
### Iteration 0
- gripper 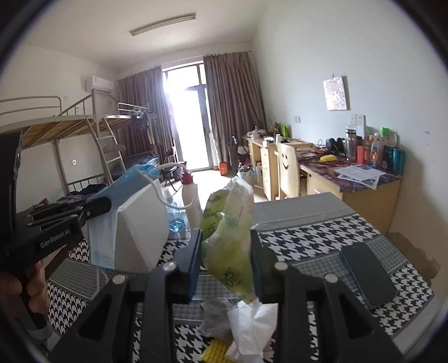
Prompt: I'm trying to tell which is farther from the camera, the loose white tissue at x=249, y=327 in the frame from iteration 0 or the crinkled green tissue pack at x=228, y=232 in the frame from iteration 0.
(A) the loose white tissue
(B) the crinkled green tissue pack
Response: A

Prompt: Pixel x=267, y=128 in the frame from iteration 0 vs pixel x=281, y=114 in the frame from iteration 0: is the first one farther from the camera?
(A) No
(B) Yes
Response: B


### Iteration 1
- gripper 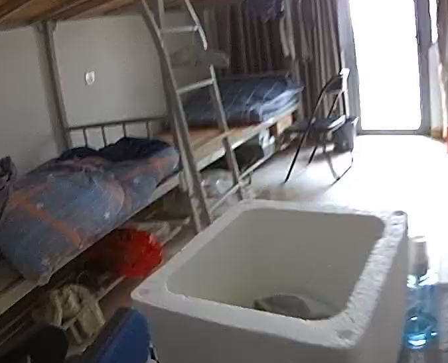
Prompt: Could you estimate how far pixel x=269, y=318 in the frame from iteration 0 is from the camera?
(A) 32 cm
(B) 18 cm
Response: B

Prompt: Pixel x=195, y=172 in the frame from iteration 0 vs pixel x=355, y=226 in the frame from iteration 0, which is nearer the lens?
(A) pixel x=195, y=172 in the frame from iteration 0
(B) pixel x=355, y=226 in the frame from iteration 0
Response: B

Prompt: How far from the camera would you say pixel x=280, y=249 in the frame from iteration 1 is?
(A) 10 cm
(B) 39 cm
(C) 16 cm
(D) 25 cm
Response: B

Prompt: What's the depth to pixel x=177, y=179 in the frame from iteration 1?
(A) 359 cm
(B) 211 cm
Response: B

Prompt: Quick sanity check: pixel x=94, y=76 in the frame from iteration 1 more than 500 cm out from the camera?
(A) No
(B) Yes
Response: A

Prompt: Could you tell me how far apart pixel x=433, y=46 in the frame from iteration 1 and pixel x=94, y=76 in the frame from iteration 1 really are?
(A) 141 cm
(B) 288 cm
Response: B

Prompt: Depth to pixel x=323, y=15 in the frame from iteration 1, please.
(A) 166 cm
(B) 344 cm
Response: B

